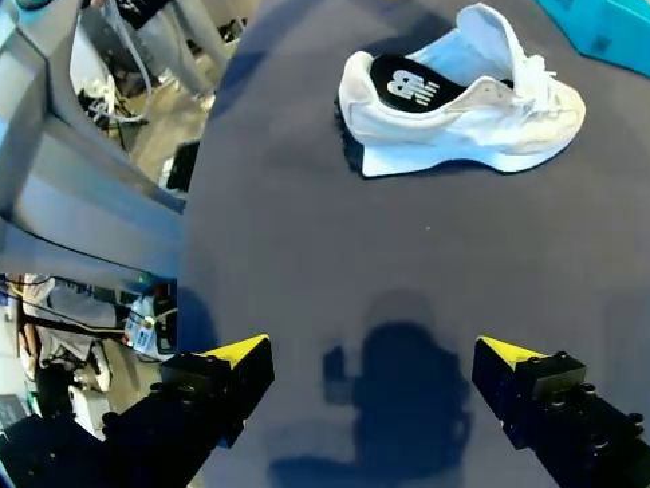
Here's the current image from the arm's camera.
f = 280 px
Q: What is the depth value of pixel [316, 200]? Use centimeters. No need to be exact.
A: approximately 30 cm
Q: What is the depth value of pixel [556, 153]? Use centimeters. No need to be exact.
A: approximately 24 cm
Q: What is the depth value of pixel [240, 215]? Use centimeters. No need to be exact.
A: approximately 33 cm
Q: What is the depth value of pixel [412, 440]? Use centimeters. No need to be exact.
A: approximately 22 cm
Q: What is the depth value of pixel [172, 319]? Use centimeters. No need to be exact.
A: approximately 83 cm
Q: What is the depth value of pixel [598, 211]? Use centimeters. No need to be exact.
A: approximately 21 cm
